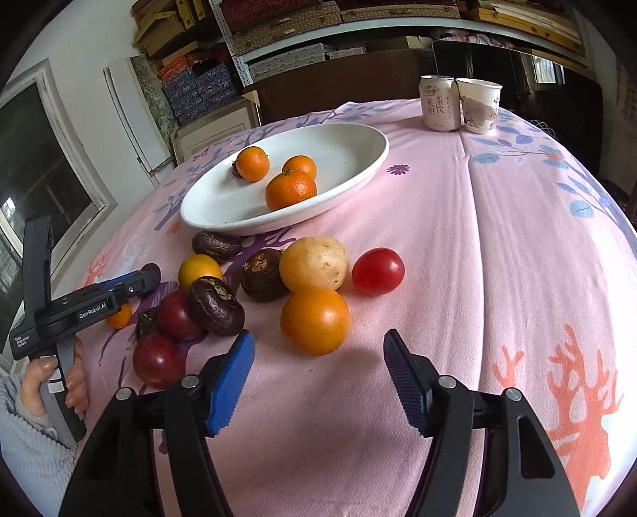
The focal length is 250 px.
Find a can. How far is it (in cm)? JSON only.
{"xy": [438, 102], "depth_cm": 26.7}
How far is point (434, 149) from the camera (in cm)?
26.1
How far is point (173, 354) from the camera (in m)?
0.133
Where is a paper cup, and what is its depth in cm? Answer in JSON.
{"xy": [479, 103], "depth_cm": 23.0}
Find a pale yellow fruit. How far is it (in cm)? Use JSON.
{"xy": [315, 265], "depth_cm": 13.8}
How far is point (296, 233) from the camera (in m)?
0.213
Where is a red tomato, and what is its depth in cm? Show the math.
Pixel: (378, 271)
Edge pixels: (353, 284), (402, 260)
Span in the image = sqrt((402 - 353)**2 + (284 - 260)**2) = 55 px
True span ~ 3.3 cm
Depth = focal length * true span / span in the image = 250 * 3.3 / 55 = 15.0 cm
